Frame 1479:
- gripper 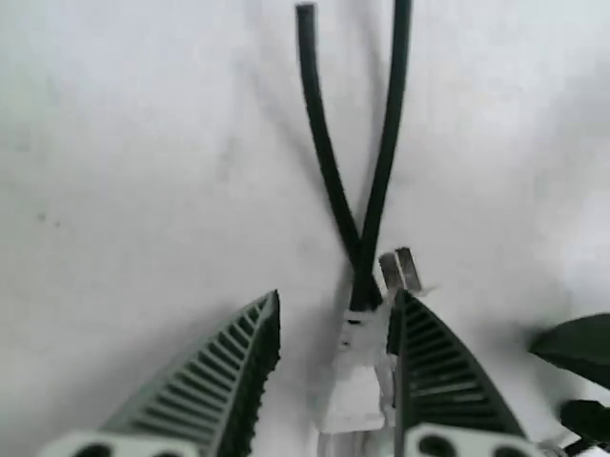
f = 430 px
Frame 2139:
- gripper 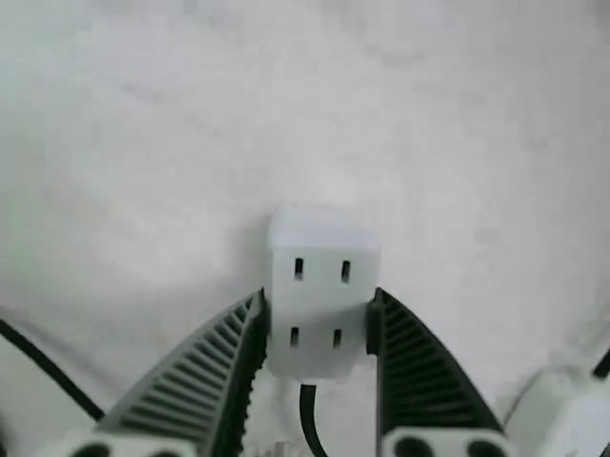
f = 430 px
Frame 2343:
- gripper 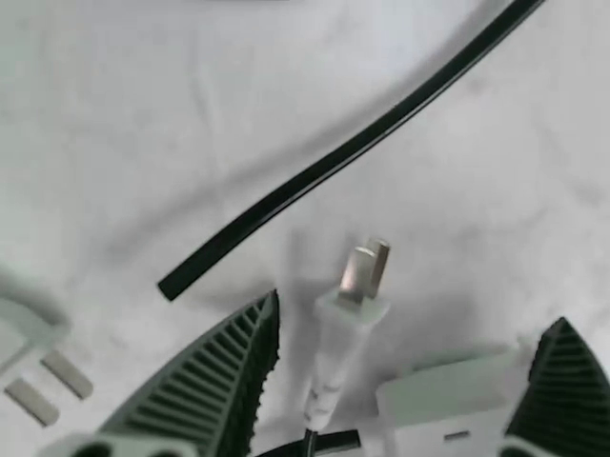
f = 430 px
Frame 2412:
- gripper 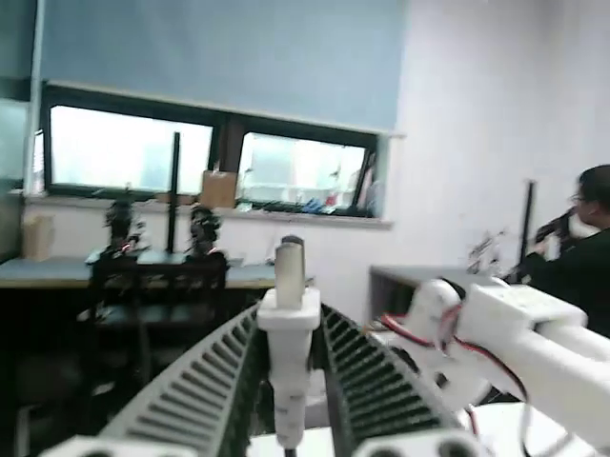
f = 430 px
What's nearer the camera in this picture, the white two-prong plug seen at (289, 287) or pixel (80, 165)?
the white two-prong plug seen at (289, 287)

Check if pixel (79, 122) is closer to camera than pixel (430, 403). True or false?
false

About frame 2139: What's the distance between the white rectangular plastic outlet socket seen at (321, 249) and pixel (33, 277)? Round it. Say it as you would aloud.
eight centimetres

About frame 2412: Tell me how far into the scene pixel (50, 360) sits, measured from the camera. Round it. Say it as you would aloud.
one hundred forty-one centimetres

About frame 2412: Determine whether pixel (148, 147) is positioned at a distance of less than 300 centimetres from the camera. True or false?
true

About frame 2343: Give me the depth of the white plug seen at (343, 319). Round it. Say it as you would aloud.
twelve centimetres

